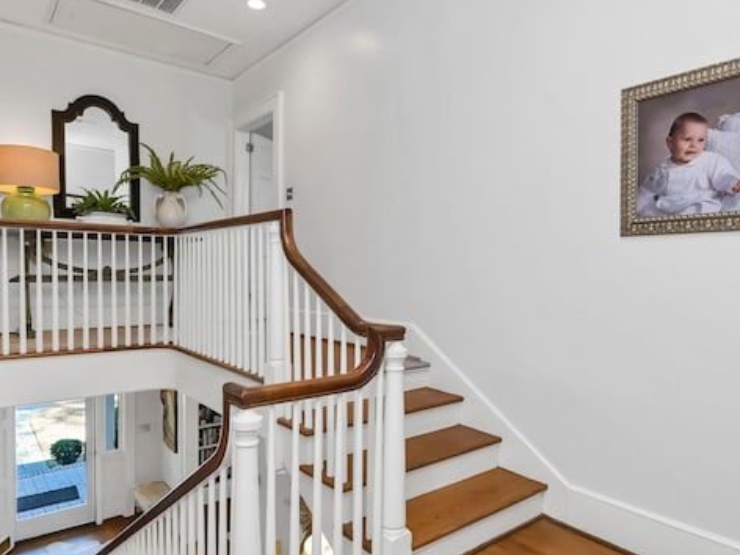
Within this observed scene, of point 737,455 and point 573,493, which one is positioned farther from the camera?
point 573,493

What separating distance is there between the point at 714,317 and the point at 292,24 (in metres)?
3.62

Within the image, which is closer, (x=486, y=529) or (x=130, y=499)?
(x=486, y=529)

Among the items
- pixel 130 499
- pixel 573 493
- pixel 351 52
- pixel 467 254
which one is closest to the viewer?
pixel 573 493

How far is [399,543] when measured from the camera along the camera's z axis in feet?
6.11

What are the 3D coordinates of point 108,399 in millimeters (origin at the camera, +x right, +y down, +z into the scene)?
(-3209, 1492, 5990)

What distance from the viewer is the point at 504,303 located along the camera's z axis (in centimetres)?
286

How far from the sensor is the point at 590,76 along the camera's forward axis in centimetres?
252

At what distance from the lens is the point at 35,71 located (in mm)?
4111

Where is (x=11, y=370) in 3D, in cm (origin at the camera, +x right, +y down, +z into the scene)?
(-221, 57, 295)

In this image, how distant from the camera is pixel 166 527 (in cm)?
190

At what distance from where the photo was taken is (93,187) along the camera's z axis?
4419mm

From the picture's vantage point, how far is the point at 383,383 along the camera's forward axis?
190cm

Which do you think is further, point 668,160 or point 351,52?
point 351,52

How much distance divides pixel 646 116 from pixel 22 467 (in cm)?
782

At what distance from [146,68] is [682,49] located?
14.2ft

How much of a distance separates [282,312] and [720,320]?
6.09 ft

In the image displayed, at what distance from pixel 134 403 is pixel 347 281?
373 centimetres

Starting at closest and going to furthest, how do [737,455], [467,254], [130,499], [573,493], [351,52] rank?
[737,455], [573,493], [467,254], [351,52], [130,499]

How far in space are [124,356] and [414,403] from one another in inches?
81.3

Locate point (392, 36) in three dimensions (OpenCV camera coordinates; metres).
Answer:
(0.14, -1.63, 3.53)

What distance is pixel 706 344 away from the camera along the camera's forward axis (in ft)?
7.09

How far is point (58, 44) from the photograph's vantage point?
4224 millimetres
